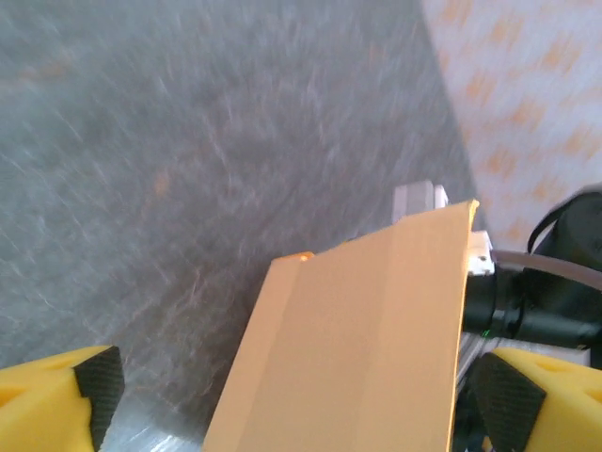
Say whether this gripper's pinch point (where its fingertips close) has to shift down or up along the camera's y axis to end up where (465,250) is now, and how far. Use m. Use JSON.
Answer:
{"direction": "up", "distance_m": 0.025}

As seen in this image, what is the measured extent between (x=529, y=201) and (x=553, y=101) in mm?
173

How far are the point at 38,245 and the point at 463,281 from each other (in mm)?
238

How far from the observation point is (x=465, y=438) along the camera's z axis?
48.2cm

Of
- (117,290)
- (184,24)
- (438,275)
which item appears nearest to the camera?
(438,275)

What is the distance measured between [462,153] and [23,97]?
2.075 feet

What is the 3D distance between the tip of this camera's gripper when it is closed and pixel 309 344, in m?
0.12

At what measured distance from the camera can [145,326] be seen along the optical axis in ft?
0.85

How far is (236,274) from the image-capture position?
315mm

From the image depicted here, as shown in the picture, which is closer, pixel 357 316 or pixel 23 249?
pixel 357 316

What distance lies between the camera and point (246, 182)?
0.33 m

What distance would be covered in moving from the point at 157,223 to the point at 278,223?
11.7cm

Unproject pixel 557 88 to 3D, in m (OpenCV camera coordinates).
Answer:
(0.418, -0.221, 0.587)

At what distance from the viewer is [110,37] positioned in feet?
0.88

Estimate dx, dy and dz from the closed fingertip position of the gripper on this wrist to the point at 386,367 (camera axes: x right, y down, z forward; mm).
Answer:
(38, 26, 66)

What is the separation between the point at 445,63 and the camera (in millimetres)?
685

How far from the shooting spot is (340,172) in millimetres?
422

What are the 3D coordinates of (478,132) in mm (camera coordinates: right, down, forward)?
(340, -176, 686)

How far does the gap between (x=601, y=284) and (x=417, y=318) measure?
10.9cm

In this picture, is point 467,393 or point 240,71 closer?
point 240,71

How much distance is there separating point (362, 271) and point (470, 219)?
0.06m

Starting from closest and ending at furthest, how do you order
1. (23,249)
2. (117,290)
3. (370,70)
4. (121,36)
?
(23,249), (117,290), (121,36), (370,70)

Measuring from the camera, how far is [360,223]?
43.6 cm

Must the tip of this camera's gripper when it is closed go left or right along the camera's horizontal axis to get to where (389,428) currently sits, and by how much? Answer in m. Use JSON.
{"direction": "right", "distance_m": 0.035}

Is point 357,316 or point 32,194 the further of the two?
point 32,194

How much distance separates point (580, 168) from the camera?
0.60 metres

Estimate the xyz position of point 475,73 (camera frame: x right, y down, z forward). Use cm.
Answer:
(32.1, -27.4, 65.7)
